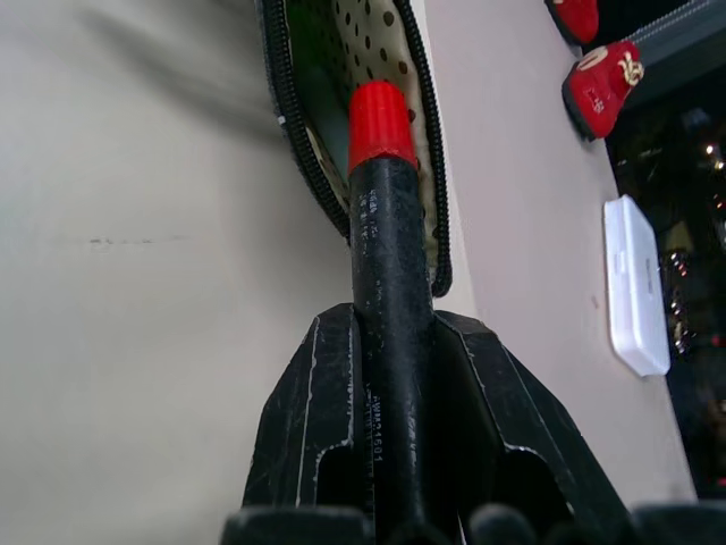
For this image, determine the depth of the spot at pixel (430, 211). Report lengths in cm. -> Its depth is about 12.6 cm.
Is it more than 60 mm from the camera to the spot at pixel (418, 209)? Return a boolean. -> True
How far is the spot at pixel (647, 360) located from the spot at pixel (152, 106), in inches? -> approx 19.8 in
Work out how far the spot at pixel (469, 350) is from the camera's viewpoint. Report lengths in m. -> Somewhere near 0.072 m.
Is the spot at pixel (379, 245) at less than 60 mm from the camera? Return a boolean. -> False
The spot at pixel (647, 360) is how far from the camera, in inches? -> Its depth is about 18.4 in.
